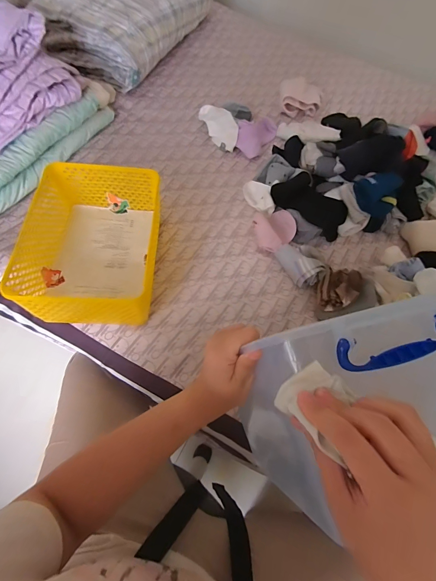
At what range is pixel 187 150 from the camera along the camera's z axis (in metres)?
0.728

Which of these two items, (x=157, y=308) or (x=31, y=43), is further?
(x=31, y=43)

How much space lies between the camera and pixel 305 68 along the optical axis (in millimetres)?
879

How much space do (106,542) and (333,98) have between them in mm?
1083

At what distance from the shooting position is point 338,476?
199 millimetres

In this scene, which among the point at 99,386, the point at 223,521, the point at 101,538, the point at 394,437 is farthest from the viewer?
the point at 99,386

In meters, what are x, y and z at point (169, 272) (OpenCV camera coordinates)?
(-0.097, -0.036, 0.586)

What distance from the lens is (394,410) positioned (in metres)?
0.198

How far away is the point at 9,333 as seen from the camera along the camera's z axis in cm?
106.8

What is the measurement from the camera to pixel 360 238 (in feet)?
2.154

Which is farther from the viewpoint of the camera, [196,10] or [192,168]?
[196,10]

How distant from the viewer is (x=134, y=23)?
719 millimetres

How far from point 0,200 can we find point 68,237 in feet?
0.562

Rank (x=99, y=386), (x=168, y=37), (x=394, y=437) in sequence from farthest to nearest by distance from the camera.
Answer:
(x=168, y=37), (x=99, y=386), (x=394, y=437)

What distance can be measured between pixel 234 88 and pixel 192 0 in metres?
0.269

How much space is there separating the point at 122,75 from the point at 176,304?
64.6 cm

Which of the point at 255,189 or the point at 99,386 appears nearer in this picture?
the point at 99,386

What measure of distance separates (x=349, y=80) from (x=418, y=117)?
0.219 m

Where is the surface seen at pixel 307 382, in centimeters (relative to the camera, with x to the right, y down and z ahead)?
(7.2, 7.3, 23.5)

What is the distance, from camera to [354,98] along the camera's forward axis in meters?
0.841

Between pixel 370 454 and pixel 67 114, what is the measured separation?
2.620 feet

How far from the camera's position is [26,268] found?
0.483 m

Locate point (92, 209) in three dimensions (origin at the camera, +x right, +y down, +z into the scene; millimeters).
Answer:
(-261, -168, 619)
